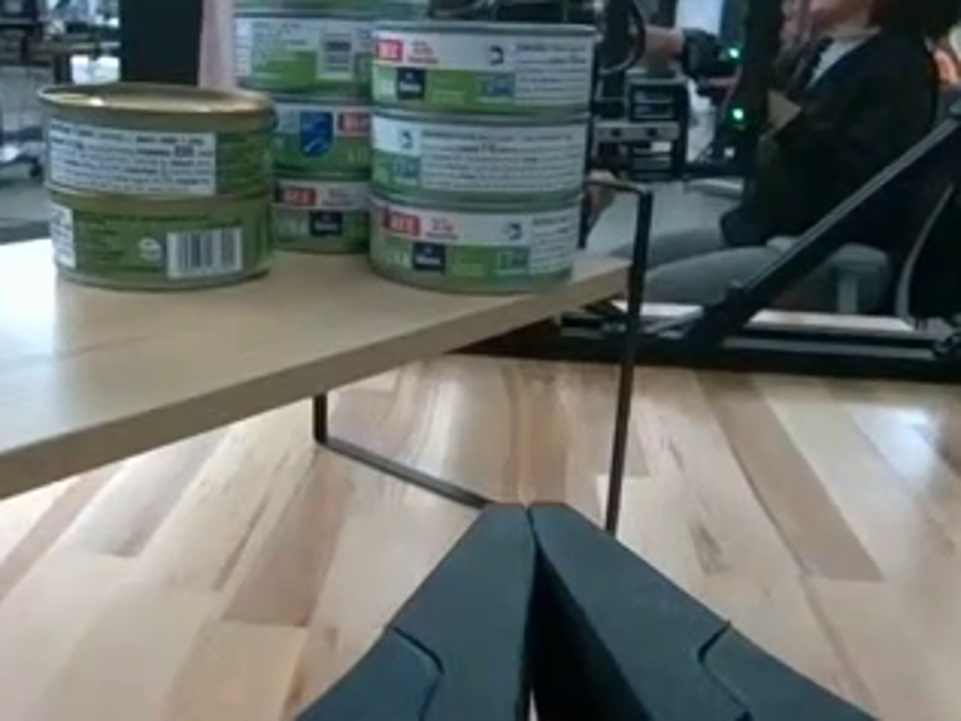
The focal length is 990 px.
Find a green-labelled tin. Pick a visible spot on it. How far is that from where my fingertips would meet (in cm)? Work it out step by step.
Where the fingertips would meet: at (537, 552), depth: about 11.0 cm
Green-labelled tin: at (131, 240), depth: about 34.0 cm
Forward = object depth - fingertip depth = 34.0 - 11.0 = 23.0 cm
Right of the fingertips: about -11.9 cm
Down from the fingertips: about -6.8 cm
Total distance = sqrt(forward^2 + right^2 + down^2) = sqrt(23.0^2 + (-11.9)^2 + (-6.8)^2) = 26.8 cm
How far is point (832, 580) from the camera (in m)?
0.470
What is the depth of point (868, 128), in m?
1.731
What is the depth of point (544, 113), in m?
0.347
